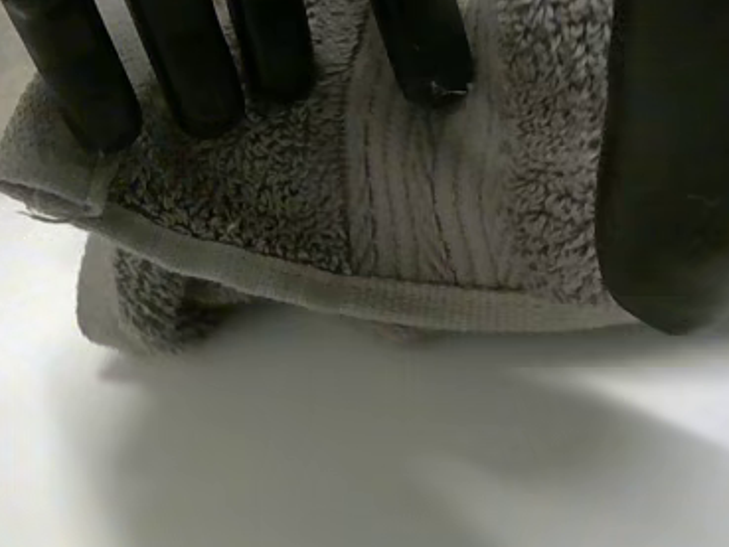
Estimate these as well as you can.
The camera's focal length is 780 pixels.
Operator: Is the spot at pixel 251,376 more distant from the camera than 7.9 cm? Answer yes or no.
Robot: Yes
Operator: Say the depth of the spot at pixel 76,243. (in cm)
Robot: 31.4 cm
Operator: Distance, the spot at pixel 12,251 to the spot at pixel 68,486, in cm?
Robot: 18.2 cm
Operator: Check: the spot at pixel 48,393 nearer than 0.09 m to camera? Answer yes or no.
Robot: No
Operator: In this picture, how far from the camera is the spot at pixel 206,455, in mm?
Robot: 174 mm
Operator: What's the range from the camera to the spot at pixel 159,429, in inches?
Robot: 7.4 in
